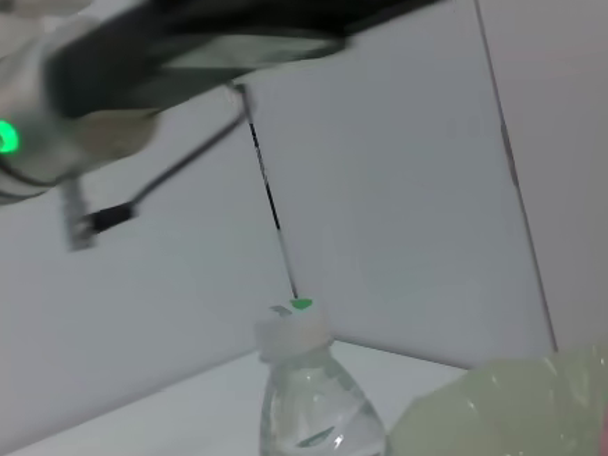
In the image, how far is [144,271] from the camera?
3.060 ft

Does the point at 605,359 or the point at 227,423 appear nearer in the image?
the point at 605,359

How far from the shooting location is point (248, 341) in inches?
39.25

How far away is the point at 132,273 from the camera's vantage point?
0.927 metres

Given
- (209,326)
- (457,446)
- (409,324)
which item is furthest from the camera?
(209,326)

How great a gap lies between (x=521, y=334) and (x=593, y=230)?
0.438 ft

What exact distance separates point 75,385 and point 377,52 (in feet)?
1.563

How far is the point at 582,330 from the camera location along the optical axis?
25.11 inches

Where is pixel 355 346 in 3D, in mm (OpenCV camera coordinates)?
(56, 130, 926)

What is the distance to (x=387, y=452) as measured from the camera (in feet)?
1.240

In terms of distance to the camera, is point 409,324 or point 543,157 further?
point 409,324

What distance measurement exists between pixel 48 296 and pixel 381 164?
1.244ft

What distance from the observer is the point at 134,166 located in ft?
3.019

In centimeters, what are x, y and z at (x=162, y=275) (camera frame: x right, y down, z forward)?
(-15.9, 5.4, 94.3)

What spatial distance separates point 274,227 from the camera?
3.296ft

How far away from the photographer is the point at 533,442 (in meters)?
0.551

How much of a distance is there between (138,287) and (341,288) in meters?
0.224

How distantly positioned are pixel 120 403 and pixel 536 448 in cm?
51.8

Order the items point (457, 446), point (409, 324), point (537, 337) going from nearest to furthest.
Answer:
point (457, 446) < point (537, 337) < point (409, 324)

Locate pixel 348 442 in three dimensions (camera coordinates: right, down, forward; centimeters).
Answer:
(1.9, 9.2, 36.6)

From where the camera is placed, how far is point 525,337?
2.276 feet

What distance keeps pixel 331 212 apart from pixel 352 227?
3.6 cm

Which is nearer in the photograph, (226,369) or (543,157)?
(543,157)
